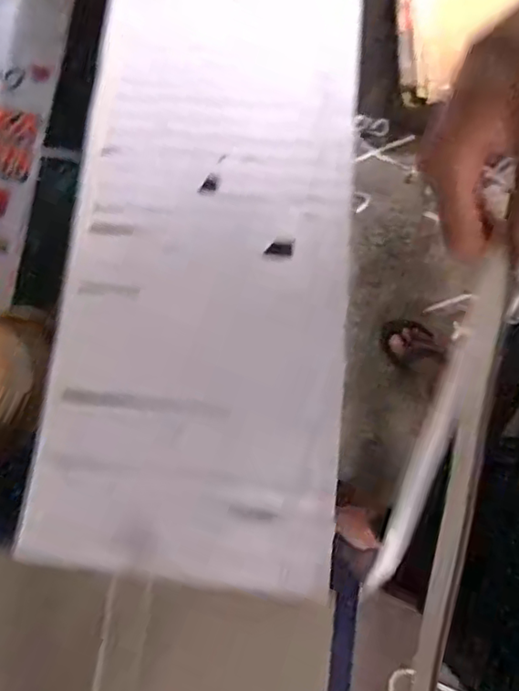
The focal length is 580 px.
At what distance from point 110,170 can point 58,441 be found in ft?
0.67

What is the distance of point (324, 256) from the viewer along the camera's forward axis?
1.392 ft

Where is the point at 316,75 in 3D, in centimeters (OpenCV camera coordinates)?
(4.6, -21.8, 45.1)

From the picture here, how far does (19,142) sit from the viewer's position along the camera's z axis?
595 millimetres

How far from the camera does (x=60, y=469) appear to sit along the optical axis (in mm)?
398

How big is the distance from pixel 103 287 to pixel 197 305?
0.07 metres

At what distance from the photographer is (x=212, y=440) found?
0.40 meters

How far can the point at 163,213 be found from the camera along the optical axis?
0.43 m

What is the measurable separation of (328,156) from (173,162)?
118 millimetres

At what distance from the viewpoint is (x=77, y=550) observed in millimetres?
387

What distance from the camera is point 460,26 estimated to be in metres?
1.34

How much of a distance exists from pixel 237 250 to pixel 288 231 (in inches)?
1.58

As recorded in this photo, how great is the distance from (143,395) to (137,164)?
175 mm

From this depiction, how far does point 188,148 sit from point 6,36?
1.169 ft

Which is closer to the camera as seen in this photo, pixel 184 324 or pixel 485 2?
pixel 184 324

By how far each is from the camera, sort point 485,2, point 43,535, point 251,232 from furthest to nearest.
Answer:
point 485,2
point 251,232
point 43,535

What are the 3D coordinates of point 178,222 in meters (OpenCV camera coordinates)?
(-0.061, -0.093, 0.428)

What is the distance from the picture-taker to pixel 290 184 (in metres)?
0.43

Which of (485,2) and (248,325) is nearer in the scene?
(248,325)

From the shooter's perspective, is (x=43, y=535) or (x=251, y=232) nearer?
(x=43, y=535)

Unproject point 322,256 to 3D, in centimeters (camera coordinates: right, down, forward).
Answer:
(4.5, -6.6, 42.4)

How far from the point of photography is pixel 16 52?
61.8 cm

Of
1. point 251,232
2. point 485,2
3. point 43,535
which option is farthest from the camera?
point 485,2
